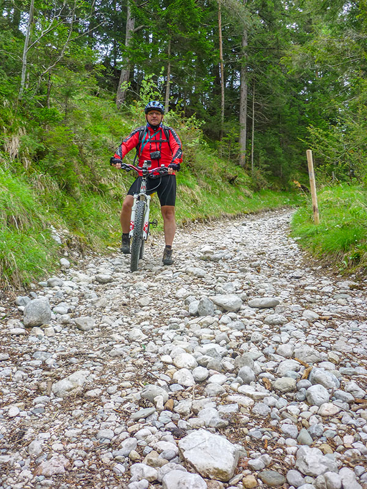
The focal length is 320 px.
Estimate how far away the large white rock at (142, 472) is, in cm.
151.9
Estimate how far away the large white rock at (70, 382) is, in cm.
220.3
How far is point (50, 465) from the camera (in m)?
1.528
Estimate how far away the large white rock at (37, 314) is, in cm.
315.4
